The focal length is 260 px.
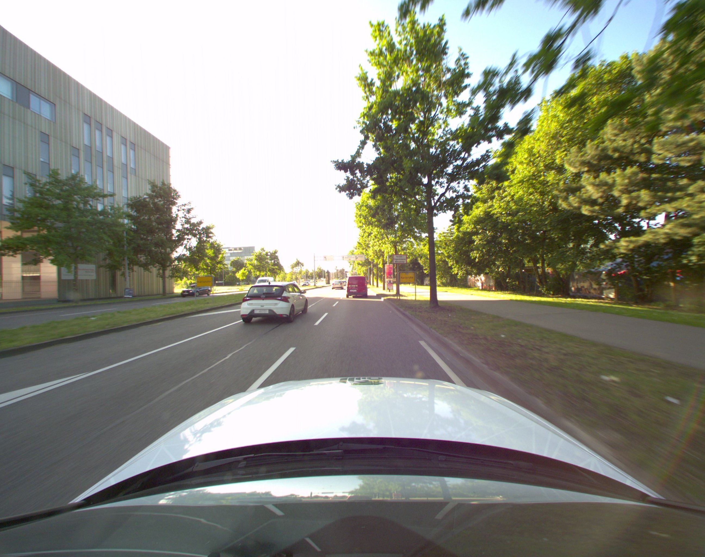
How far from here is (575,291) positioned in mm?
19366

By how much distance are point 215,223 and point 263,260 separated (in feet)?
86.1

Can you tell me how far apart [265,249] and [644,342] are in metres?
63.9

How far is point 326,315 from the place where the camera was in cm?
1089

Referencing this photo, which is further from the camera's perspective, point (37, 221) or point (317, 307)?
point (37, 221)

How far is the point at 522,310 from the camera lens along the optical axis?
9.64 m

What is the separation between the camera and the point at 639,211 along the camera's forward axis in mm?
12555

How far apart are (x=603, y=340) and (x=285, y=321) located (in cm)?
797

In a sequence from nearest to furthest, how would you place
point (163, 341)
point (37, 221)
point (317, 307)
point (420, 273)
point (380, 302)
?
point (163, 341), point (317, 307), point (380, 302), point (37, 221), point (420, 273)

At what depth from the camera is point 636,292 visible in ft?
49.5

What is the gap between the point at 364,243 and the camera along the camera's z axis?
128ft

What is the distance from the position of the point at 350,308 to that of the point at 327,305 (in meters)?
2.29

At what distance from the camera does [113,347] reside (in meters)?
6.08

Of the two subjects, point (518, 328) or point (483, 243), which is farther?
point (483, 243)

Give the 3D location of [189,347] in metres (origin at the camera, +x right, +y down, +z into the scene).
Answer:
(-3.84, 1.58, 6.02)

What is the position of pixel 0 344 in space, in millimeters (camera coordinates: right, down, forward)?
(-8003, 1491, 5920)

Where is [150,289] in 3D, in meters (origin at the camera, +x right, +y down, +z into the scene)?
(-29.65, 1.79, 37.78)

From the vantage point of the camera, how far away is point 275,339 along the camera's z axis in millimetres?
6696

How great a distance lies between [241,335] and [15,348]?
436cm

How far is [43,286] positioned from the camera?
26051 millimetres

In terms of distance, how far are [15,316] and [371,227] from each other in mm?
21907

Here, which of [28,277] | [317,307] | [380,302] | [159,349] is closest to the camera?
[159,349]

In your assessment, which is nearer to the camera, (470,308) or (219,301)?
(470,308)
